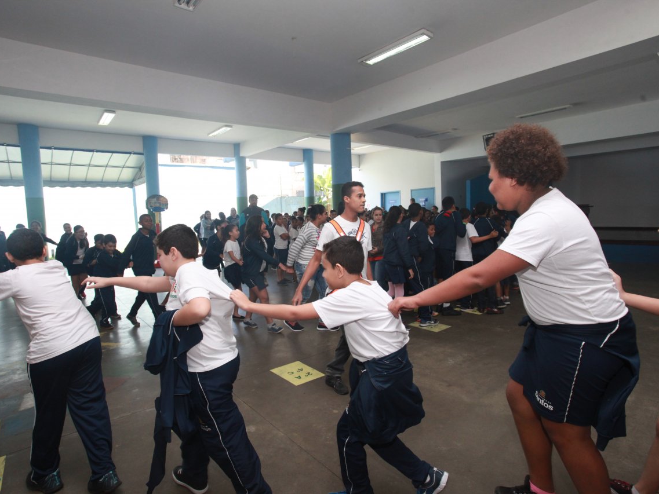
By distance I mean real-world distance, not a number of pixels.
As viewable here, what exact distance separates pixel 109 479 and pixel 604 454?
319cm

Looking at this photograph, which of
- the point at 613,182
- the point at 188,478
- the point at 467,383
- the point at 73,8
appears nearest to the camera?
the point at 188,478

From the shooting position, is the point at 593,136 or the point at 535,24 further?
the point at 593,136

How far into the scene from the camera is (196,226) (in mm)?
12715

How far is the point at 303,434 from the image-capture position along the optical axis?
2.85 m

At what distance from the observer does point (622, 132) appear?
10.9 metres

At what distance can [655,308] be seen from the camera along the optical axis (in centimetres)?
165

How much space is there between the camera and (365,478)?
193 centimetres

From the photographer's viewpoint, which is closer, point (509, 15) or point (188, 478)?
point (188, 478)

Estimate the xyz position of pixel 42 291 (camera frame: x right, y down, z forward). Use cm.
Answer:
(-169, 26, 220)

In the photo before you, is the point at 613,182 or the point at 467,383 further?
the point at 613,182

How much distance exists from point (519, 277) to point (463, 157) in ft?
47.6

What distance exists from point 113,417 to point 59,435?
3.29 ft

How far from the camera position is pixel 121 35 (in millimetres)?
5719

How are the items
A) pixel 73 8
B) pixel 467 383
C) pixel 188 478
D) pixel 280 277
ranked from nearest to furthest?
pixel 188 478 → pixel 467 383 → pixel 73 8 → pixel 280 277

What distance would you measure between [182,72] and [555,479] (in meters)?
8.25

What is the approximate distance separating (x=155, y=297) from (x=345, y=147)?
6679mm

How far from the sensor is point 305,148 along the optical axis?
17107 millimetres

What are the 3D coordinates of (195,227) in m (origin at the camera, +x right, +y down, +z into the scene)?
(-4.53, -0.66, 12.69)

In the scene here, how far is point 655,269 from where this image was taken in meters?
10.1

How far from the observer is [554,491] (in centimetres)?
196

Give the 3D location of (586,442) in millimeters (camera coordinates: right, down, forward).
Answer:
(1099, 837, 1610)

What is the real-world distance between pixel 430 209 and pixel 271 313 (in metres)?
15.9
